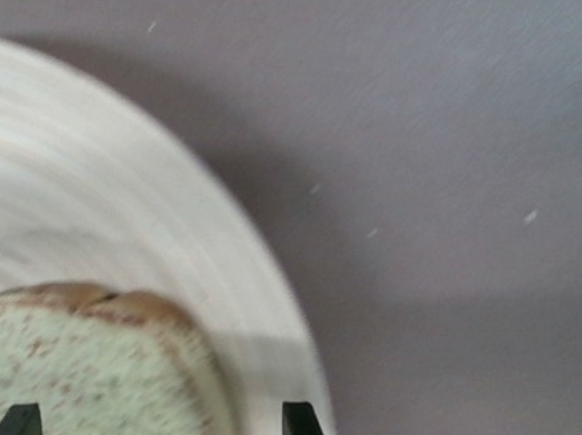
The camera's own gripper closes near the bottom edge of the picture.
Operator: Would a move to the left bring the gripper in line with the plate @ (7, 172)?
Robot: Yes.
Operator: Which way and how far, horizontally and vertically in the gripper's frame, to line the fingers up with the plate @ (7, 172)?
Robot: Go 5.4 cm to the left and 6.5 cm up.
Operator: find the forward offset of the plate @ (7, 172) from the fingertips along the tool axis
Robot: 5.1 cm ahead.
